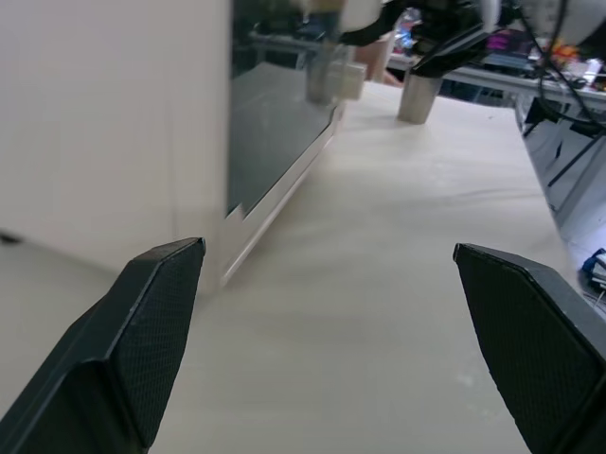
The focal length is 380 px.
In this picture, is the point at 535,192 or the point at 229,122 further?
the point at 535,192

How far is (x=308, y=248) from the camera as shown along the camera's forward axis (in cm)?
26.7

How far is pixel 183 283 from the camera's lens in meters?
0.086

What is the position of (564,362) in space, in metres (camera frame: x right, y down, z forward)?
(0.044, 0.023, 0.062)

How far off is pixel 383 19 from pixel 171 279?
0.290 m

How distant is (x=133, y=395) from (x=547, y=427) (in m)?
0.072

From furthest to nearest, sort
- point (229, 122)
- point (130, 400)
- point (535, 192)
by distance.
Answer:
point (535, 192) > point (229, 122) > point (130, 400)

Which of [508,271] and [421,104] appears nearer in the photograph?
[508,271]

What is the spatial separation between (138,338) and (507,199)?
39.2 centimetres

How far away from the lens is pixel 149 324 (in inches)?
2.63

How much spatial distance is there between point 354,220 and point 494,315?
221 mm

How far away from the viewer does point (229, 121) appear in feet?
0.505

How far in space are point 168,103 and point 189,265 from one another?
82mm

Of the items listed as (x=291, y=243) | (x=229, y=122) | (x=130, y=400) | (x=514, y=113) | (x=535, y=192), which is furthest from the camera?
(x=514, y=113)

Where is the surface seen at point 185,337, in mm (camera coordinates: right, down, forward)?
(-27, 25, 86)

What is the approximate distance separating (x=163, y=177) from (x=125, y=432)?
121mm

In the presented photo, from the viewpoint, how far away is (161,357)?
0.072m

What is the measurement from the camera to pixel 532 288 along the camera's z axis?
7.1cm

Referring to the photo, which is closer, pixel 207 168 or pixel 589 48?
pixel 207 168

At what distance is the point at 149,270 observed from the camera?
0.073 meters

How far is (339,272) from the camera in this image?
24.9cm

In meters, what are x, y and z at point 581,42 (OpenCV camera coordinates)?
(0.237, -0.159, 0.314)

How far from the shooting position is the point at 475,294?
9.2 centimetres
